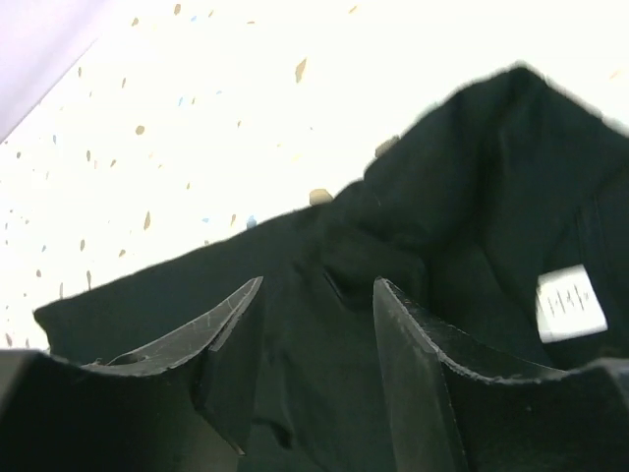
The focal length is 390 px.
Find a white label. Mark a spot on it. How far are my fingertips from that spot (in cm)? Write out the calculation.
Where the fingertips would meet: at (318, 288), depth ≈ 14.9 cm
White label: at (571, 314), depth ≈ 20.2 cm
Ahead = object depth - fingertip depth = 20.2 - 14.9 = 5.3 cm
Right of the fingertips ≈ 13.3 cm
Down from the fingertips ≈ 2.0 cm
Distance = √(ahead² + right² + down²) = √(5.3² + 13.3² + 2.0²) = 14.5 cm
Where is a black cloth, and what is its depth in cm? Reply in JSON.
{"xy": [503, 191], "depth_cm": 20.7}
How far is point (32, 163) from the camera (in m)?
0.573
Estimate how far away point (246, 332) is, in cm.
11.3
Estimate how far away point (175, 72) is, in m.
0.391
